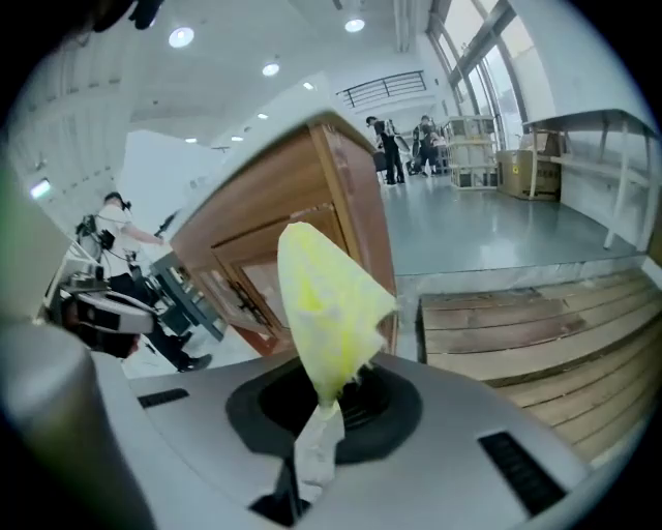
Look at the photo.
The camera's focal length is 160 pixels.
**Give the 3D distance separating the spot at pixel x=336, y=337 and the spot at pixel x=274, y=247.**
16.3 centimetres

**Tell me: the spot at pixel x=254, y=268 or the spot at pixel x=336, y=337, which is nearer the camera?**
the spot at pixel x=336, y=337

**Give me the range from the camera to the spot at pixel x=448, y=370.**
33.8 centimetres

**I'd like the distance from the camera to the spot at pixel x=274, y=247.**
20.3 centimetres

**Checking: how far is the spot at pixel x=229, y=352 from my camera right now?**
90.0 centimetres

**please estimate depth for the spot at pixel x=206, y=314**
96.9 centimetres

**The spot at pixel x=254, y=268 to the spot at pixel x=448, y=370, how far?**
56.2 centimetres

